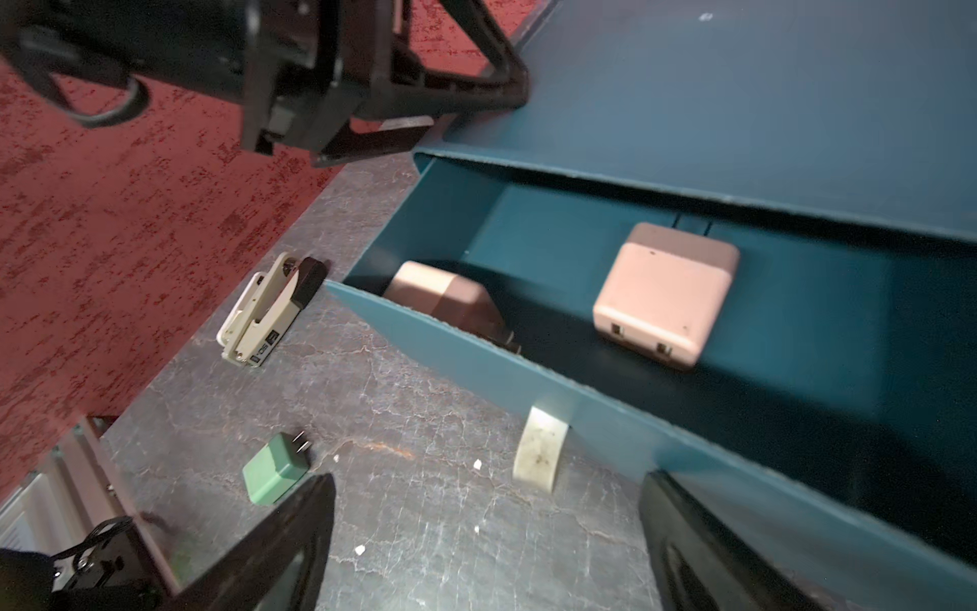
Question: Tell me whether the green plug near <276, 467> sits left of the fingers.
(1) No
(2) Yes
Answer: (2)

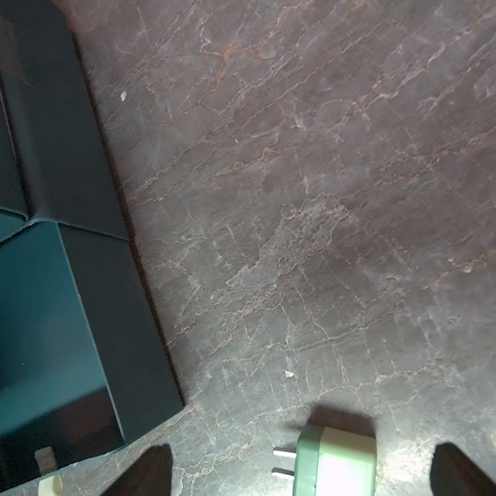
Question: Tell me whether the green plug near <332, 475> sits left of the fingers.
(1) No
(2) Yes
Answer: (1)

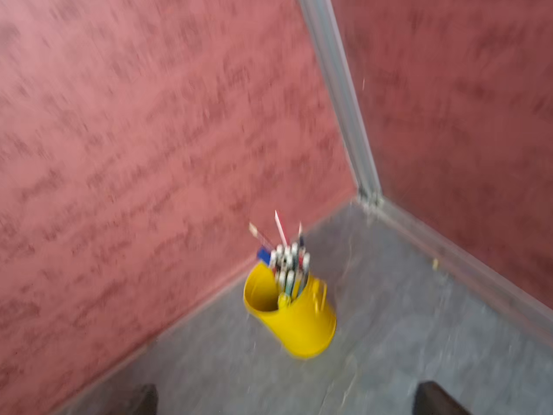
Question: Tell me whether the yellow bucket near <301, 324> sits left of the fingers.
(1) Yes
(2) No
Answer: (2)

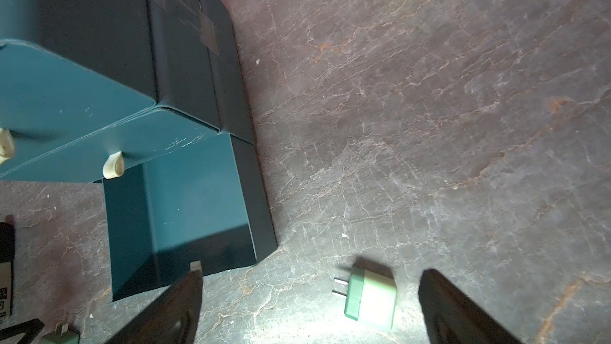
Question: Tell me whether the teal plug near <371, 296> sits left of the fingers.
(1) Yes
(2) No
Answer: (2)

